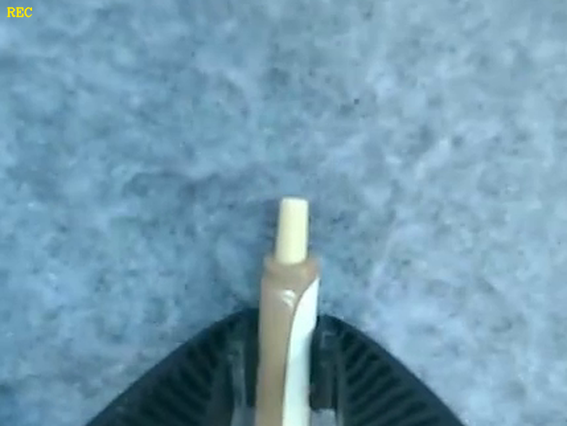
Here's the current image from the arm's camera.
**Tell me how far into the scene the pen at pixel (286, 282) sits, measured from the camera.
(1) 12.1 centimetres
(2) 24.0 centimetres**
(1)

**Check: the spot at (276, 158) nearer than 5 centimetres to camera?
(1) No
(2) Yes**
(1)

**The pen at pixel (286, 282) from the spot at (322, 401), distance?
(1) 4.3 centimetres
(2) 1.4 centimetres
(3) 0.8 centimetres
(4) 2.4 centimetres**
(4)

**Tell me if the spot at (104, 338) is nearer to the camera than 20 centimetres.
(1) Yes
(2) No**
(1)

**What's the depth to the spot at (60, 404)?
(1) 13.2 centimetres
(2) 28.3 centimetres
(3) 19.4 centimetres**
(1)

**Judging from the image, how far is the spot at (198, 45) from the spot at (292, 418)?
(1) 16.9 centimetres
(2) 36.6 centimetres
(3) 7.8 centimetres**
(3)

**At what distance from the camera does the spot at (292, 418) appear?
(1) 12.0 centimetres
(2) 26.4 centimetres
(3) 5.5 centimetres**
(1)

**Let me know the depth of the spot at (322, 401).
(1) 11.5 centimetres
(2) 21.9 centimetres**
(1)

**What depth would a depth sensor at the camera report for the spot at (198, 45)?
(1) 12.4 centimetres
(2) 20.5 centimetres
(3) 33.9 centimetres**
(1)

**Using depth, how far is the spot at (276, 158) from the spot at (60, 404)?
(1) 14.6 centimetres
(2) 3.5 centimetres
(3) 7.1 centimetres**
(3)

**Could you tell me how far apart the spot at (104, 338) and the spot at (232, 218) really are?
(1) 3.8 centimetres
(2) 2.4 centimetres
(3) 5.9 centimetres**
(1)

